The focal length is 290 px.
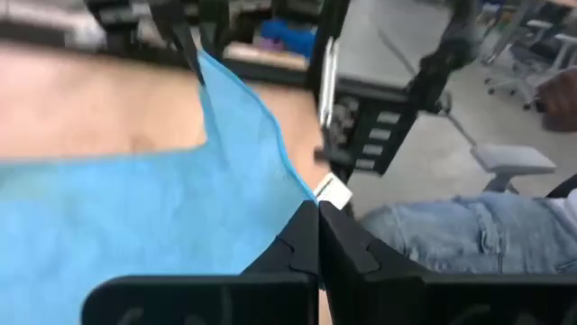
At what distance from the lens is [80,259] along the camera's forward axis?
0.251m

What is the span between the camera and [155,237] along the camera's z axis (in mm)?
283

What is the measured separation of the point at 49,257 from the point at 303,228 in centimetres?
27.6

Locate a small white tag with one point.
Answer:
(332, 191)

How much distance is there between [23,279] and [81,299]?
5.0 cm

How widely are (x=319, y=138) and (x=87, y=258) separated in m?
0.338

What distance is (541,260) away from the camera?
390mm

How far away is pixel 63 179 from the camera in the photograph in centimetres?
31.0

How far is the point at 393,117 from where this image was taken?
59.9 cm

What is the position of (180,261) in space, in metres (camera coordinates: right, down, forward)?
(-0.102, 0.089, 0.268)

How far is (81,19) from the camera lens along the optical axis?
58.7 centimetres

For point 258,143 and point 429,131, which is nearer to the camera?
point 258,143

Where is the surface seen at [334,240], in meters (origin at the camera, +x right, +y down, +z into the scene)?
(0.011, 0.020, 0.078)

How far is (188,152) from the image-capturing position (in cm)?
38.4

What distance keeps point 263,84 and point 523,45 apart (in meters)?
3.686

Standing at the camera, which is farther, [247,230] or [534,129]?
[534,129]

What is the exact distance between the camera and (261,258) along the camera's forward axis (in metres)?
0.065

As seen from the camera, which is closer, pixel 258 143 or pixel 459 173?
pixel 258 143
